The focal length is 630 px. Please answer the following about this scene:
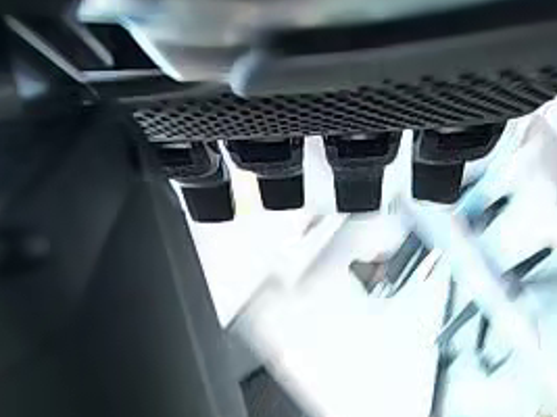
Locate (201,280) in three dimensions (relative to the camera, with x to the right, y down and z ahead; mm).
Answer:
(-9, 9, 73)

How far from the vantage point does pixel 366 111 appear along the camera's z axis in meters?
0.08

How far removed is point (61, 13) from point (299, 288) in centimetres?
44.1

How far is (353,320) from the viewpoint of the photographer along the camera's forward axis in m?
0.54

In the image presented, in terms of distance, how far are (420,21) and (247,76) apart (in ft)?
0.05

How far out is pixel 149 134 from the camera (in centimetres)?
7.9

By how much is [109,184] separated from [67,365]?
16 millimetres

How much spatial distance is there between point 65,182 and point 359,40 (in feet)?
0.09

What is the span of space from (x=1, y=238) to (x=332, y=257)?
527 mm

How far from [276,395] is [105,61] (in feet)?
1.23

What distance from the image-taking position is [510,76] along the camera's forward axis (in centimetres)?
6.5

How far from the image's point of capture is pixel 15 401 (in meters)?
0.05

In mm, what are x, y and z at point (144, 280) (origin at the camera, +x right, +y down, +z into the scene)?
(-13, 7, 61)

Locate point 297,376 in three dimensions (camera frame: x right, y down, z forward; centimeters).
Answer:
(1.3, 12.0, 43.3)

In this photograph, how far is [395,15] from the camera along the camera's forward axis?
5.3 cm

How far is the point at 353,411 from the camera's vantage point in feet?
1.51

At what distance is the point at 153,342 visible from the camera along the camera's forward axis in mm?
60

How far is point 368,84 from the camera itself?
0.214ft
